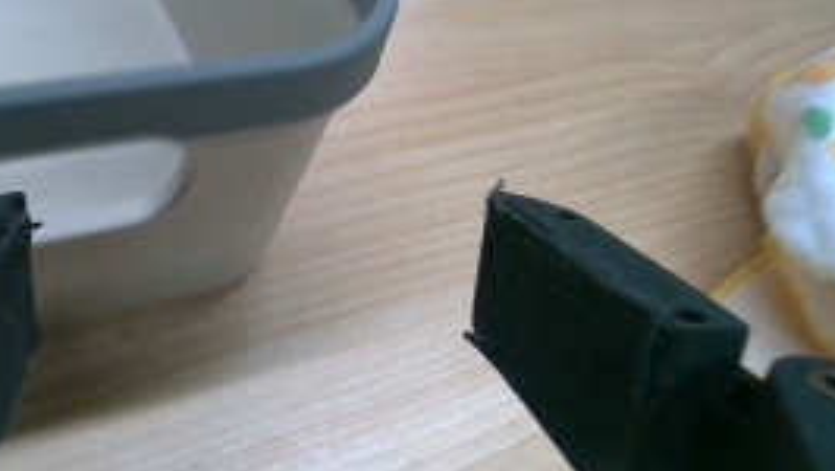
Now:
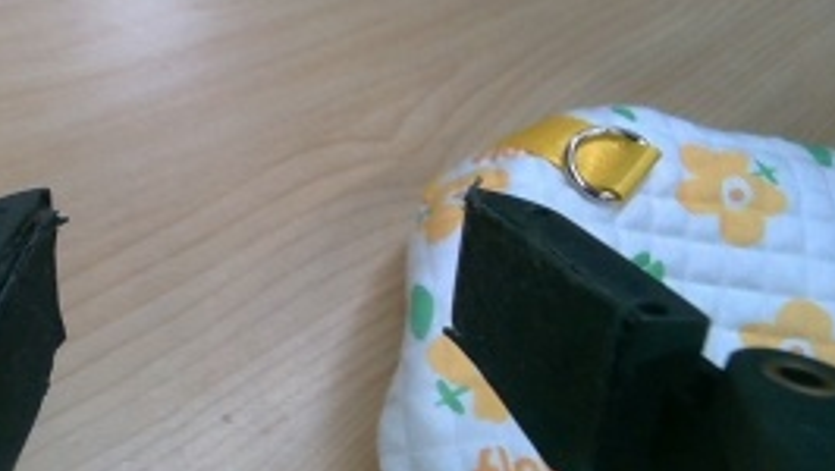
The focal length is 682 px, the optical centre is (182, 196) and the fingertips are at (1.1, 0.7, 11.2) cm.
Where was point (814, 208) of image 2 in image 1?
out of view
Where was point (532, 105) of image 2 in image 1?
out of view
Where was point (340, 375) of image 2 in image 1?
[681, 216]
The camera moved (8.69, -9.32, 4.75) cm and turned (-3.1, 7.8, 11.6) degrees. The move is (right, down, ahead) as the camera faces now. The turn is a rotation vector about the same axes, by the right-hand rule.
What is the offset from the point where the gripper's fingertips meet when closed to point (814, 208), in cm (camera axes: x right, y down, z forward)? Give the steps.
Same point in image 1: out of view, so can't triangulate
Depth by eye ≈ 18.8 cm
Right of the camera ≈ 17.6 cm
Down from the camera ≈ 0.3 cm
Offset = (right, down, depth) − fingertips = (17.6, 0.3, 18.8) − (1.1, 0.7, 11.2) = (16.5, -0.4, 7.6) cm
Between the fingers? no
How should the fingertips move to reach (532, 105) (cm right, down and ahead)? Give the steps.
Same point in image 1: out of view, so can't triangulate
Depth by eye ≈ 29.8 cm
Right of the camera = (x − centre x) × depth ÷ focal length = (532 − 182) × 29.8 ÷ 682 = 15.3 cm
Down from the camera = (y − centre y) × depth ÷ focal length = (105 − 196) × 29.8 ÷ 682 = -4.0 cm
Offset = (right, down, depth) − fingertips = (15.3, -4.0, 29.8) − (1.1, 0.7, 11.2) = (14.2, -4.7, 18.6) cm
Between the fingers? no
